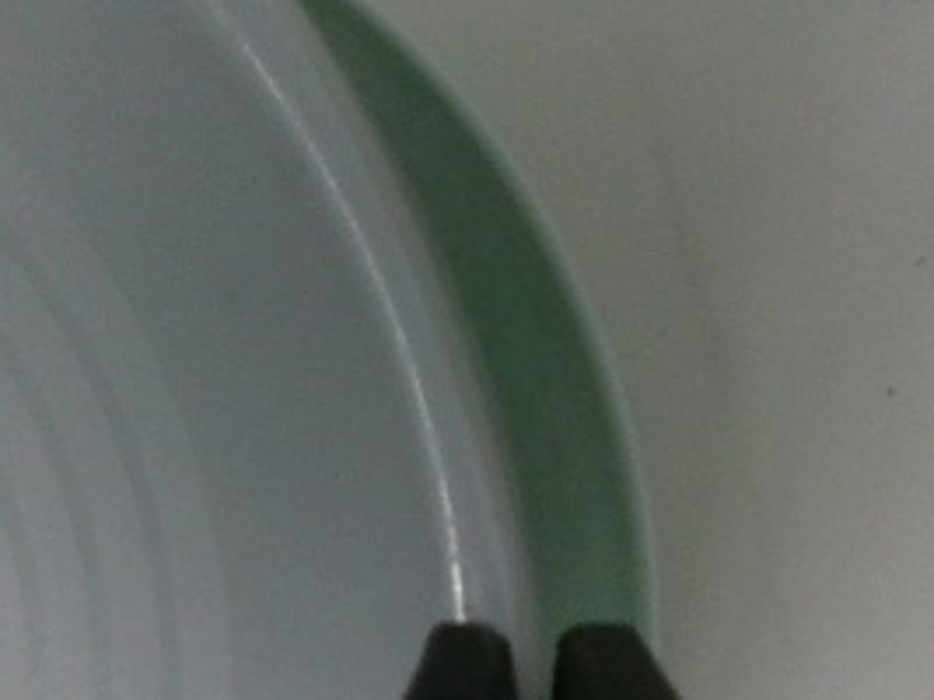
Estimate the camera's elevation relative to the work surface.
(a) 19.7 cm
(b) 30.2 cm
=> a
